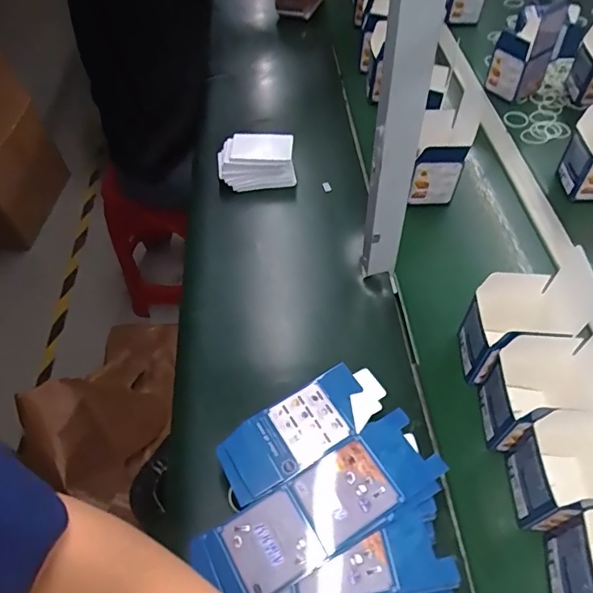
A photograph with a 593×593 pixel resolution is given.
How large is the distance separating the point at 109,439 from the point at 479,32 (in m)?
1.339

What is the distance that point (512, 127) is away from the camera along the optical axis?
2.874 feet

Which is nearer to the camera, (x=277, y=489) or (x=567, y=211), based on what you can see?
(x=277, y=489)

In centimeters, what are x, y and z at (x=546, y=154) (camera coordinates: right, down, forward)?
(44.0, -25.0, 83.9)

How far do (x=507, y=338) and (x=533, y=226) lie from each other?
1.068ft

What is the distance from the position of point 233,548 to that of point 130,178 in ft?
2.820

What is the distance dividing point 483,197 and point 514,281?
268 millimetres

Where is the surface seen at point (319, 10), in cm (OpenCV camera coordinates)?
(5.4, -67.1, 111.7)

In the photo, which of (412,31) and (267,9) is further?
(267,9)

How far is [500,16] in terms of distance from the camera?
3.693 feet

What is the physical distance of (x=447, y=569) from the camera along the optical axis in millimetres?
432

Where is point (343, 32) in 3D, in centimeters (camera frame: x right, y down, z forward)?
(10.4, -58.2, 105.3)

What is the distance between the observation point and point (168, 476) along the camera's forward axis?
74.9 centimetres

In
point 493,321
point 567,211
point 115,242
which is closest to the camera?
point 493,321

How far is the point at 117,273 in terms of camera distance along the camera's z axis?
1535mm

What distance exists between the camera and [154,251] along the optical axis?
148.1cm

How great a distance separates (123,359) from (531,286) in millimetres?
982

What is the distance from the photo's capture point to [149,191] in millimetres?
1138

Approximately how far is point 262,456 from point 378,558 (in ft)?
0.480

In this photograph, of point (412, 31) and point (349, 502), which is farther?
point (349, 502)

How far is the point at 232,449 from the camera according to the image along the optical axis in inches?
20.19

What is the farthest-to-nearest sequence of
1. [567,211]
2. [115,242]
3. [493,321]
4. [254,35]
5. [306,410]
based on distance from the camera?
1. [115,242]
2. [254,35]
3. [567,211]
4. [493,321]
5. [306,410]

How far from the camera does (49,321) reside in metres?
1.458
